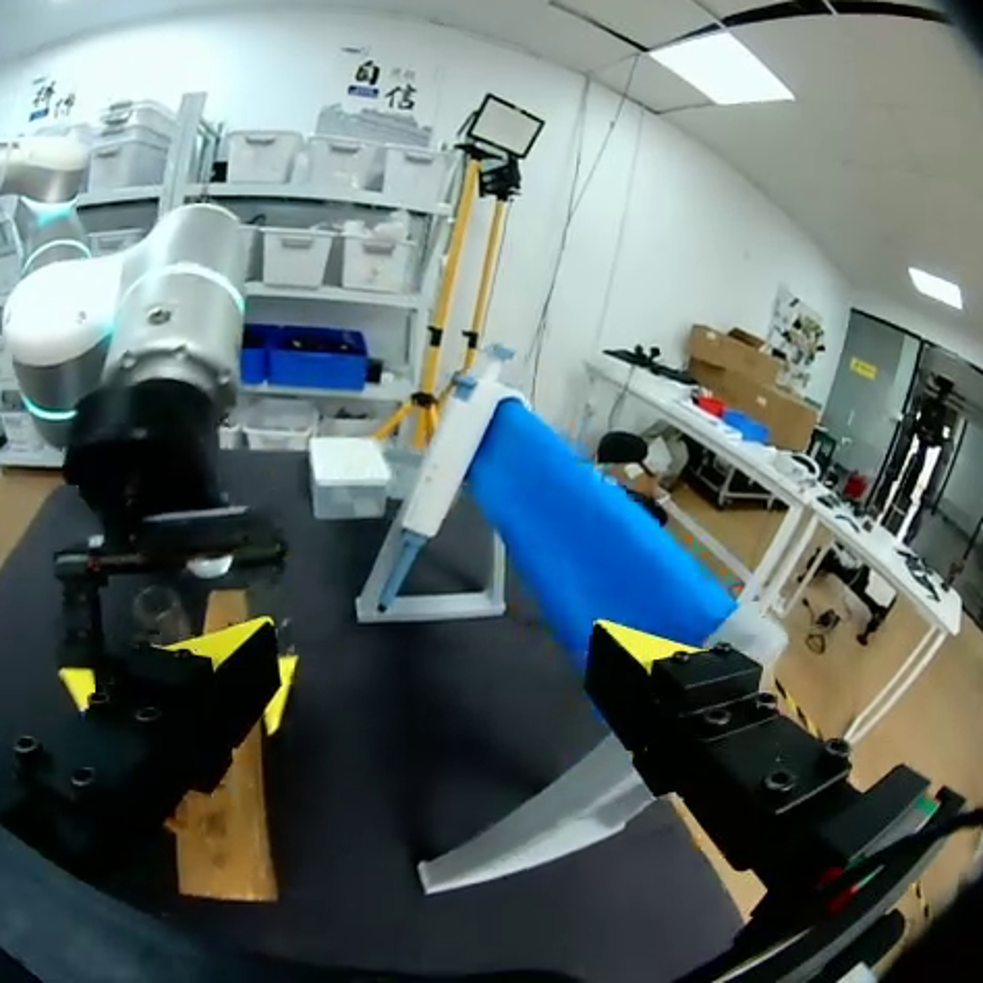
Q: I'm curious how wide the white box at (351, 473) is. I need it in cm. Just the number.
A: 10.5
